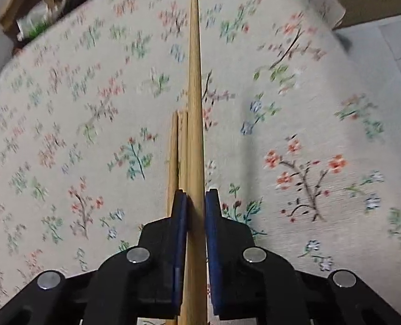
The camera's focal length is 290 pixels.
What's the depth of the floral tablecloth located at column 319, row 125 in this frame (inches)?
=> 7.2
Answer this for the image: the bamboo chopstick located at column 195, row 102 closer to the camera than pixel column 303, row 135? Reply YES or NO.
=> YES
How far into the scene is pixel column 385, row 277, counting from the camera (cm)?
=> 13.4
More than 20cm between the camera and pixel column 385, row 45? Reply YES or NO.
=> YES
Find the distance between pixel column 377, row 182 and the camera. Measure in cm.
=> 15.6
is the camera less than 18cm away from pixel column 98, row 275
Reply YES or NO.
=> YES
